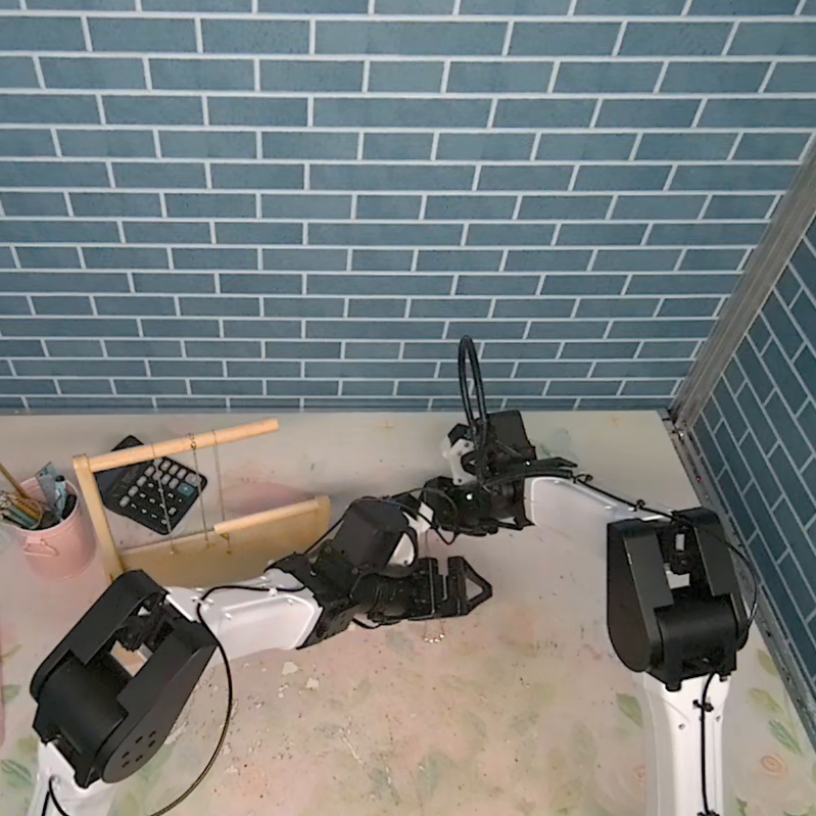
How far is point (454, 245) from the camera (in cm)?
103.1
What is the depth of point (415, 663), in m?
0.963
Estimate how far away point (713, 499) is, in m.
1.192
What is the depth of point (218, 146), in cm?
92.2
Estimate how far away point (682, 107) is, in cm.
89.4
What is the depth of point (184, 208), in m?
0.988
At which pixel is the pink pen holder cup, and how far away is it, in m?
(65, 548), 0.981 m
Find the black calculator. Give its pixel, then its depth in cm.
(156, 495), 109.6 cm
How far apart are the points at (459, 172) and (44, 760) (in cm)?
81.5
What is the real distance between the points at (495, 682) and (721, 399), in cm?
62.1
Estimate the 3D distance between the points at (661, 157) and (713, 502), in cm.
53.9
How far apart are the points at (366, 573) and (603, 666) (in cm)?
40.8
